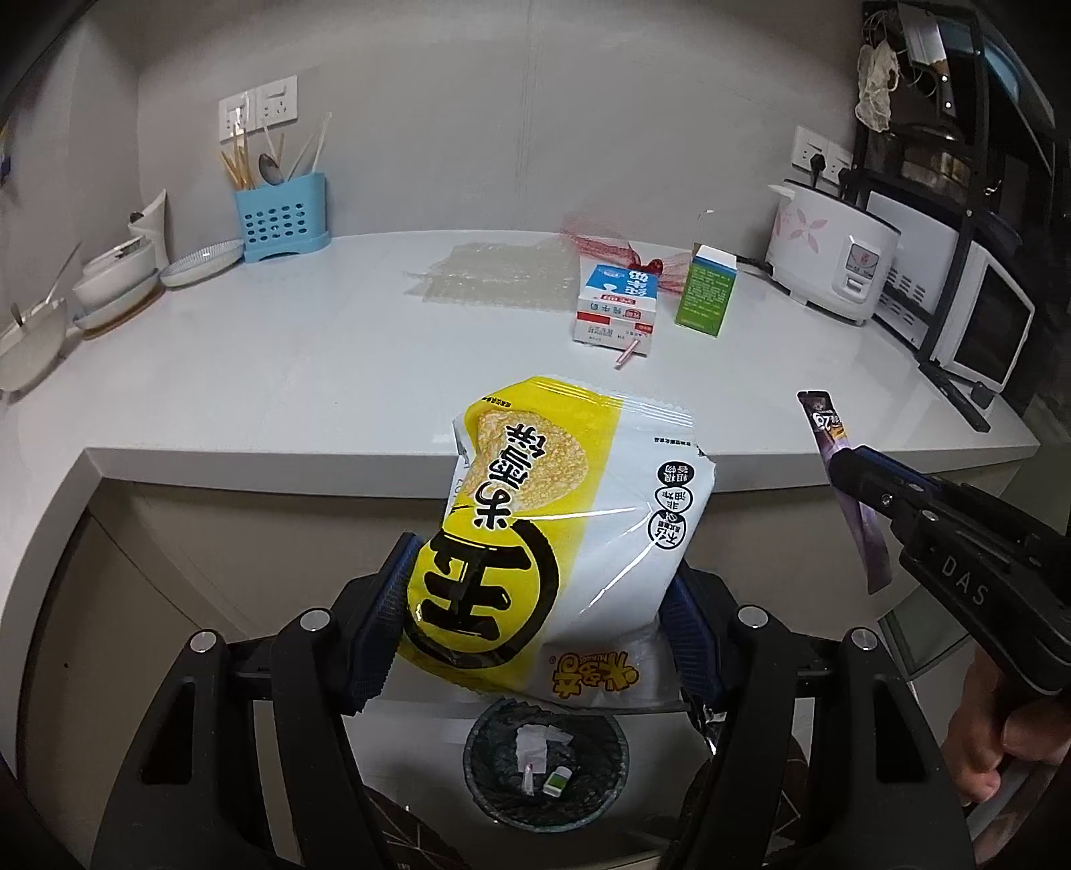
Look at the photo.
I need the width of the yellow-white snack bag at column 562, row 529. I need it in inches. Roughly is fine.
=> Something like 2 in.
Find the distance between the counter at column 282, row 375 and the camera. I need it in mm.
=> It's 281 mm away.
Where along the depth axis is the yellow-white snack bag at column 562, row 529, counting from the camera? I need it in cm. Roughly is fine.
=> 9 cm from the camera.
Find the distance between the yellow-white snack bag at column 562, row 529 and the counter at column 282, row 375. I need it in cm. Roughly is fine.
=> ~29 cm
